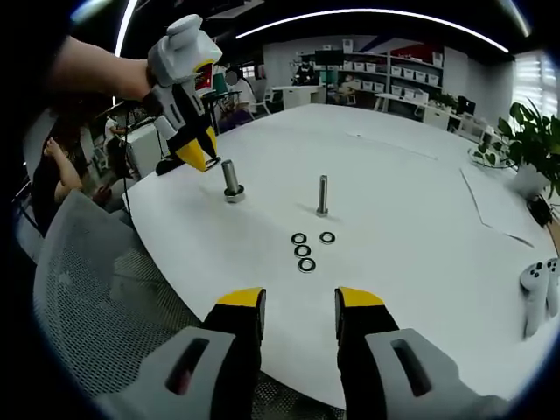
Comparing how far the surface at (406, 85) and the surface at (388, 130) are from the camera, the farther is the surface at (406, 85).
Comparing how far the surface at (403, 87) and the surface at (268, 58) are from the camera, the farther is the surface at (268, 58).
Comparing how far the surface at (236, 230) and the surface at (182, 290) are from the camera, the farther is the surface at (236, 230).
